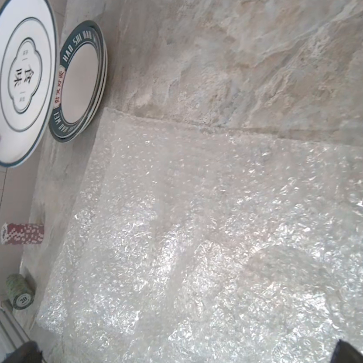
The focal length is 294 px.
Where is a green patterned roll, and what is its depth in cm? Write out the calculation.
Position in the image: (21, 290)
Edge pixels: (11, 274), (27, 307)
Size in the image = √((27 - 11)² + (307 - 274)²) = 37 px
Physical size ≈ 7.4 cm
Distance = focal length × physical size / size in the image = 294 × 7.4 / 37 = 58.8 cm
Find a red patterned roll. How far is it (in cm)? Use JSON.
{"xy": [22, 234], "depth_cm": 59.0}
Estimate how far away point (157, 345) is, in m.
0.348
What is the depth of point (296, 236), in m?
0.252
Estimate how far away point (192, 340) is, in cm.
31.4
